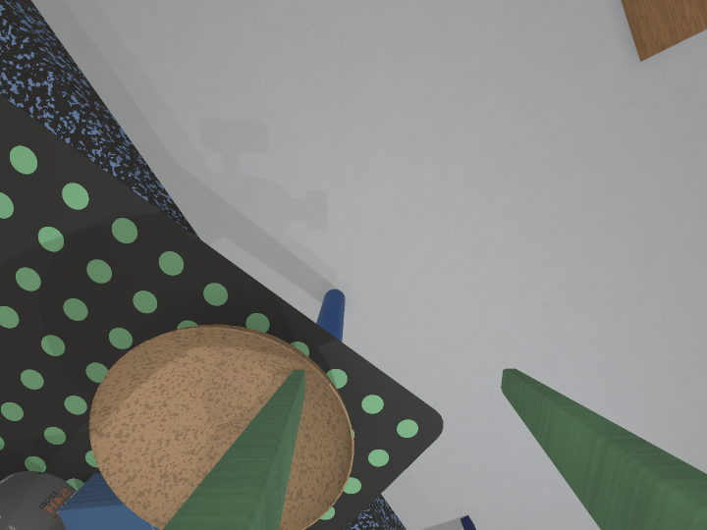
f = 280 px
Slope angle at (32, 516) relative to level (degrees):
87
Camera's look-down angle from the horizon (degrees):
78
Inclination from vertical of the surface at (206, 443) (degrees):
60
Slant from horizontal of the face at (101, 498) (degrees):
90
